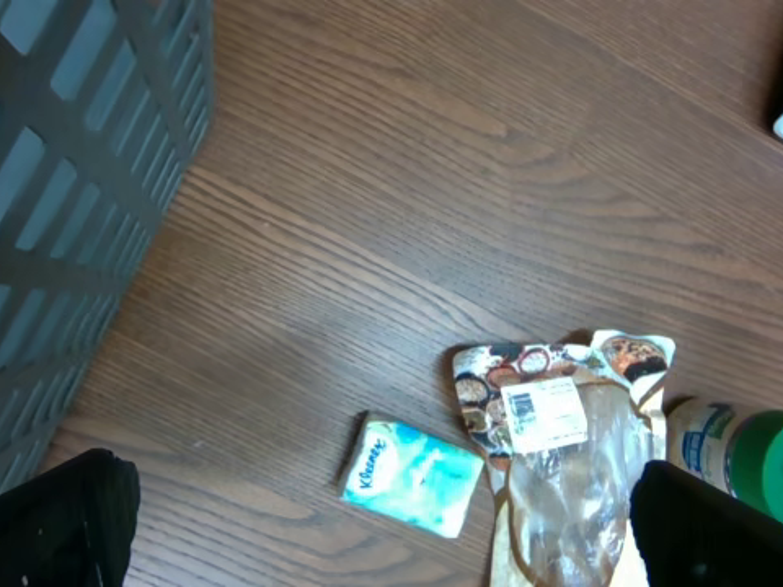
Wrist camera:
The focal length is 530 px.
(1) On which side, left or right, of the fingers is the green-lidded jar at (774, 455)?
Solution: Right.
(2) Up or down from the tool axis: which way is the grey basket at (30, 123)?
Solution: Up.
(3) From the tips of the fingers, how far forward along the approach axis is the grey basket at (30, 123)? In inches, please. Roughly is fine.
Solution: 2 in.
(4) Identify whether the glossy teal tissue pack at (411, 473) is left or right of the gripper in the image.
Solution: Right.
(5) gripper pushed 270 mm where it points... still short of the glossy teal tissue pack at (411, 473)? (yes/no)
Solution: No.
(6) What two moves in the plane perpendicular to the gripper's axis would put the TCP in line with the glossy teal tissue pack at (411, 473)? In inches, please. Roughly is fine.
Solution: 1 in to the right, then 6 in down.
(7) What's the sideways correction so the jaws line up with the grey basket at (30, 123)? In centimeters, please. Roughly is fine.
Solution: 8 cm to the left.
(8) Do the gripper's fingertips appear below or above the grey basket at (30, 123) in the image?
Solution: Below.
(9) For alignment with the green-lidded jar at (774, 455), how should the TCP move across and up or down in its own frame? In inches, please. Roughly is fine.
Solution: 9 in to the right, then 5 in down.
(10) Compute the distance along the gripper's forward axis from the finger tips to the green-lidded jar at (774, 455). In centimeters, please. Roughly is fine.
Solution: 15 cm.
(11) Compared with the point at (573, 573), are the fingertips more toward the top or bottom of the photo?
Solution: Top.
